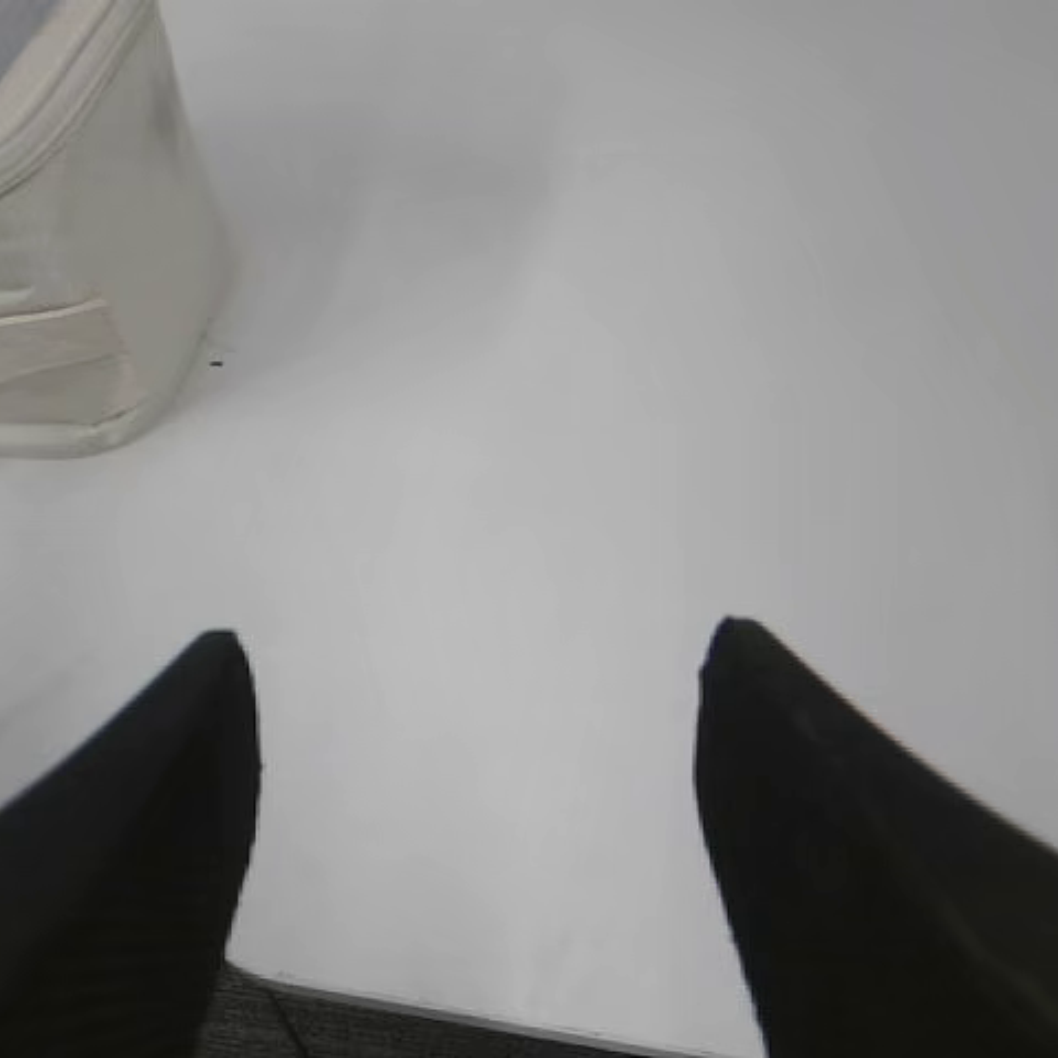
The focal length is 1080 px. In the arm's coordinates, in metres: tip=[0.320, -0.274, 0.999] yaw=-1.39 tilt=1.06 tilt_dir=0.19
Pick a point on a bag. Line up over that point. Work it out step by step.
Bag: at (7, 258)
Going straight down, the gripper lands at: (488, 1044)
Offset right in the picture ≈ -0.136 m
Offset up in the picture ≈ 0.194 m
Picture right, in the arm's axes = (cos(yaw), sin(yaw)) = (cos(-1.39), sin(-1.39)) = (0.180, -0.984)
Picture up, in the arm's axes = (-sin(yaw), cos(yaw)) = (0.984, 0.180)
Move = offset right * picture right + offset up * picture up = -0.136 * (0.180, -0.984) + 0.194 * (0.984, 0.180) = (0.166, 0.169) m
Target = tip + move = (0.320, -0.274) + (0.166, 0.169) = (0.486, -0.105) m
Distance to move = sqrt(0.166^2 + 0.169^2) = 0.237 m
Lined up before the move (within 0.02 m)? 0.237 >= 0.02, so no
